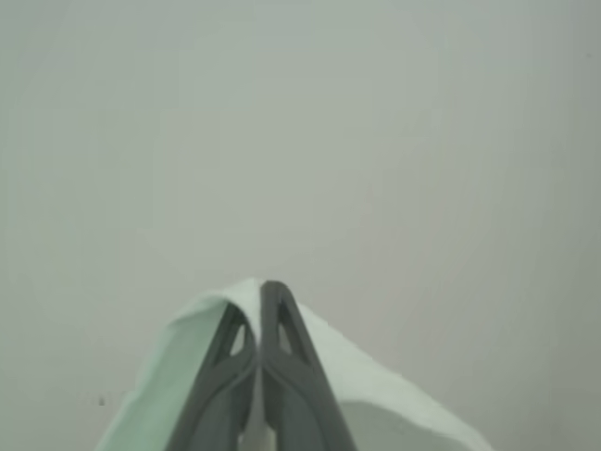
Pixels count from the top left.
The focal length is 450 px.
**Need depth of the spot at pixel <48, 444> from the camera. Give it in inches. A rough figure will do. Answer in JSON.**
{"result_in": 12}

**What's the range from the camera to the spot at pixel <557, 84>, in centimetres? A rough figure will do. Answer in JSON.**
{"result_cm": 56}

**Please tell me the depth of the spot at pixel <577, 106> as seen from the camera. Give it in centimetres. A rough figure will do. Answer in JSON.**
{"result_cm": 57}

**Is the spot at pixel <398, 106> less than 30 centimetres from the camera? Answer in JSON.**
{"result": false}

